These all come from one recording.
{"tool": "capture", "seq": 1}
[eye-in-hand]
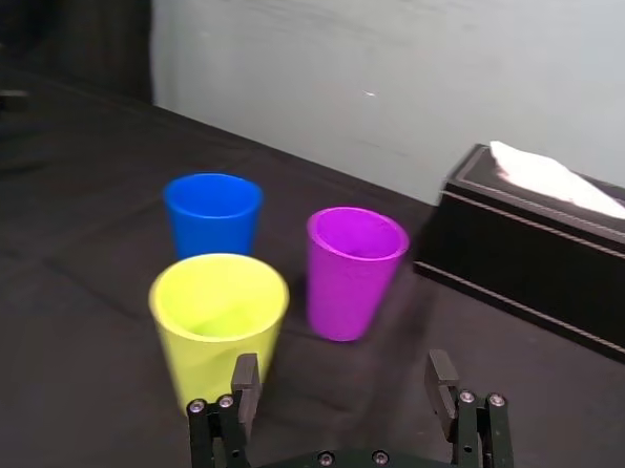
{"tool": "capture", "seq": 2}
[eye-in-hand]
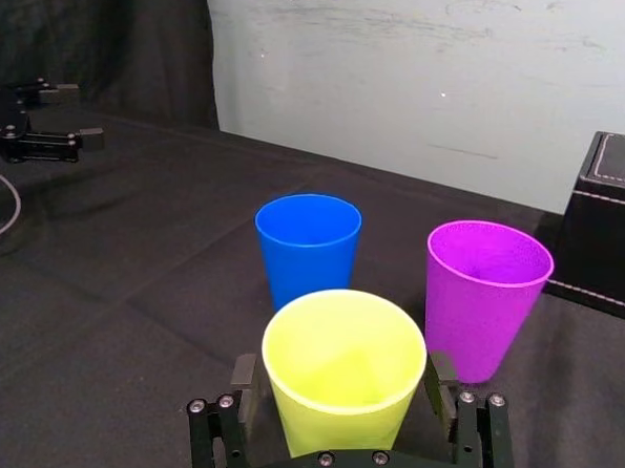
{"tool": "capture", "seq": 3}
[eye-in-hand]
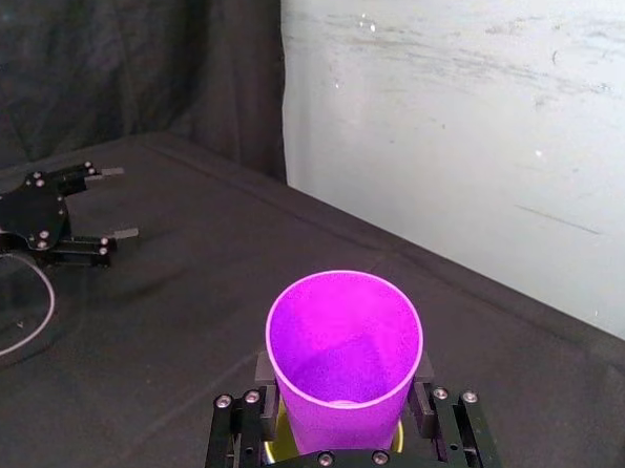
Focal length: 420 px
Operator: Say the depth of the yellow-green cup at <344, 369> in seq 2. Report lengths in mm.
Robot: Approx. 200mm.
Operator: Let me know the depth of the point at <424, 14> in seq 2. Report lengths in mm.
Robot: Approx. 654mm.
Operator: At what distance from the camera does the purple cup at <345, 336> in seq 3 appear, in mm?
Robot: Approx. 191mm.
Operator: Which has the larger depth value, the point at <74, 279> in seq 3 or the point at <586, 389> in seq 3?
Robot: The point at <74, 279> in seq 3.
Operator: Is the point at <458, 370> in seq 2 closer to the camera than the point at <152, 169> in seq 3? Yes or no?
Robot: Yes.
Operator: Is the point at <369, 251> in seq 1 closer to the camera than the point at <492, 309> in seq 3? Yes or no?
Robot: Yes.
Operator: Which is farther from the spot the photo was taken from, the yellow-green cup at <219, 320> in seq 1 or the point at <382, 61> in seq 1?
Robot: The point at <382, 61> in seq 1.
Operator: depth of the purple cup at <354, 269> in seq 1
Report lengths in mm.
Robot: Approx. 249mm.
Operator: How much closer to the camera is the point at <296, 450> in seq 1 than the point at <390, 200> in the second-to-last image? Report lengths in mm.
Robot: 221mm.
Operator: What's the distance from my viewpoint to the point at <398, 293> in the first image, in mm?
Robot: Approx. 354mm.
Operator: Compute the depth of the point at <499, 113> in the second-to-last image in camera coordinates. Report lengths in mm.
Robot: Approx. 651mm.
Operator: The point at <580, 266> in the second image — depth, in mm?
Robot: Approx. 291mm.
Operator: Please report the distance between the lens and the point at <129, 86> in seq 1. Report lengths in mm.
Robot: Approx. 867mm.
